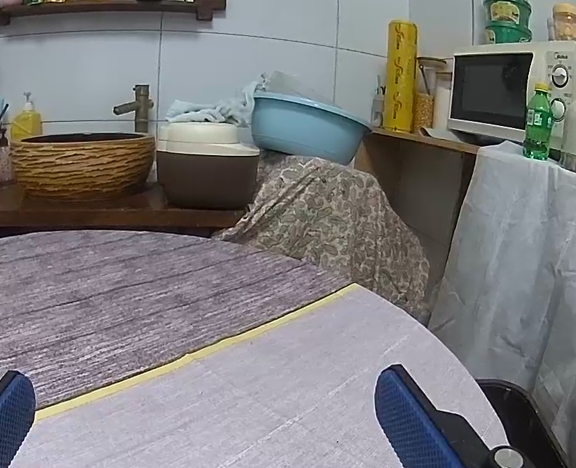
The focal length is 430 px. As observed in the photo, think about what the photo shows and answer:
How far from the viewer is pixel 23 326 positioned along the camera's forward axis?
36.4 cm

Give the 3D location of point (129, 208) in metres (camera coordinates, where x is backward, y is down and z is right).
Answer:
(-0.872, -0.058, -0.341)

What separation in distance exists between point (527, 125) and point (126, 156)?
0.883 metres

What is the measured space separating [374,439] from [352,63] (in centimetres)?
134.0

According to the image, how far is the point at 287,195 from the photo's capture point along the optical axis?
3.151 feet

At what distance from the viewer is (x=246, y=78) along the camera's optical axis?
1.308m

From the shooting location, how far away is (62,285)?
46.5cm

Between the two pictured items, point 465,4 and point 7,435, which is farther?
point 465,4

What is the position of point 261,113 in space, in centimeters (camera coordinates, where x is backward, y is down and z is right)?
(-106.0, -30.7, -6.2)

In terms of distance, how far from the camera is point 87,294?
454 millimetres

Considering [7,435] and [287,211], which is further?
[287,211]

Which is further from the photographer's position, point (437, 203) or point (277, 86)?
point (437, 203)

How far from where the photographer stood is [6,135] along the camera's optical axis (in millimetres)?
1054

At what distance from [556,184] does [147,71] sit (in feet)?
3.767

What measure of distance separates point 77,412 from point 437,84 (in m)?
1.247

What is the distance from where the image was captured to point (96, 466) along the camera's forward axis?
8.89 inches

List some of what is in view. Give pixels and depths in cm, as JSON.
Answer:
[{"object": "round table", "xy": [64, 311], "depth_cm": 40.9}, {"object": "woven basin", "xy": [83, 163], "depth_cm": 84.6}]

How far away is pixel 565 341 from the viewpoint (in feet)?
1.936
